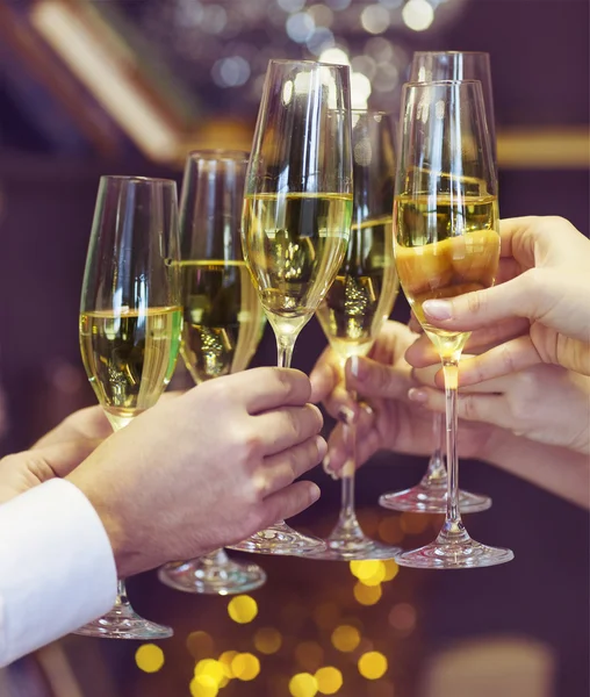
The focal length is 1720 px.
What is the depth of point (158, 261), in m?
0.839
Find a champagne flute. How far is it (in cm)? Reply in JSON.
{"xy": [296, 214], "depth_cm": 78.2}
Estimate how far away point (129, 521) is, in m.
0.744
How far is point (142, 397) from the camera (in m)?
0.839
